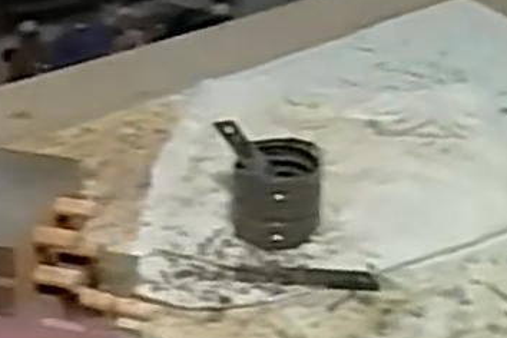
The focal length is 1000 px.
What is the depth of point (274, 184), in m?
0.69
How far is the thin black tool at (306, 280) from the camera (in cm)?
68.5
